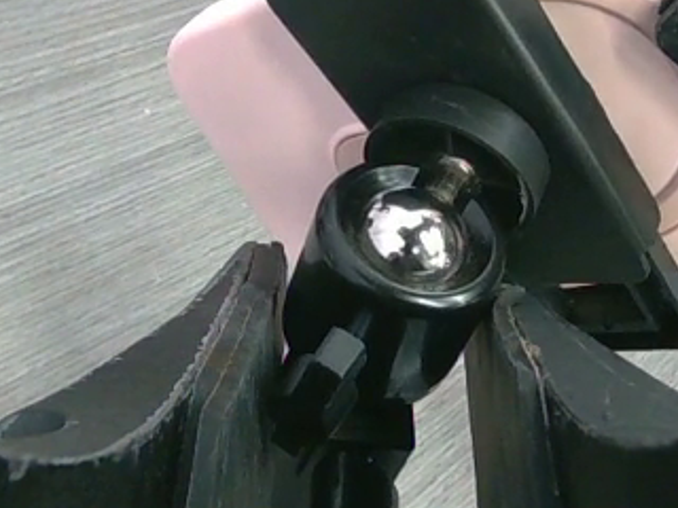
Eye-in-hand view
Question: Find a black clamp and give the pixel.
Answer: column 454, row 41

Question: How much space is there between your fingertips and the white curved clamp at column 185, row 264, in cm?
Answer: I'd need a view that shows the white curved clamp, and this one doesn't.

